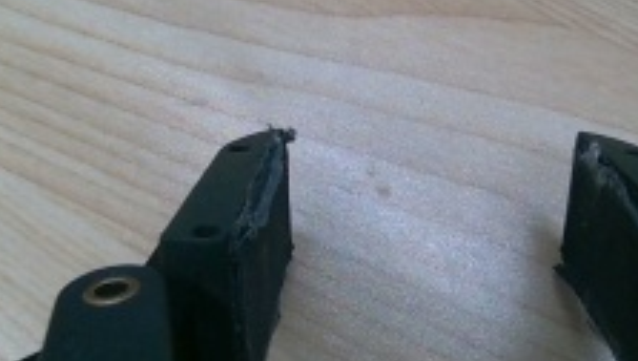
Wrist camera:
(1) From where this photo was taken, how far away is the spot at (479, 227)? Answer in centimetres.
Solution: 11.0 cm.
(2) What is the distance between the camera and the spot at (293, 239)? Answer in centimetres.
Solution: 11.2 cm.
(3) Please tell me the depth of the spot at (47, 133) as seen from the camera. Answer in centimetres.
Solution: 12.7 cm.
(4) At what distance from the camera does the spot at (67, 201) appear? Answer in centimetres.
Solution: 11.9 cm.
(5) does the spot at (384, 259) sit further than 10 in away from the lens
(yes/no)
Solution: No.
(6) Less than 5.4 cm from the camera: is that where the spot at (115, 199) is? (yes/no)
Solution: No.
